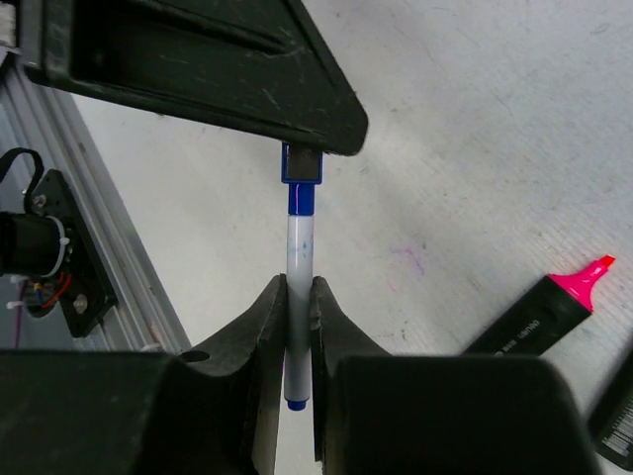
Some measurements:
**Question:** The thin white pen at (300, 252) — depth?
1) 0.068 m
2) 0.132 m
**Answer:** 2) 0.132 m

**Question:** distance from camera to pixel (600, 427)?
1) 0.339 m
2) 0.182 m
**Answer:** 2) 0.182 m

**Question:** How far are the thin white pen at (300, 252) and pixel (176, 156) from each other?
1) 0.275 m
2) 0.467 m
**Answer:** 1) 0.275 m

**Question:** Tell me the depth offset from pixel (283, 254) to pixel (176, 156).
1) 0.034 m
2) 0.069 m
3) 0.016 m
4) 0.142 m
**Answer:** 2) 0.069 m

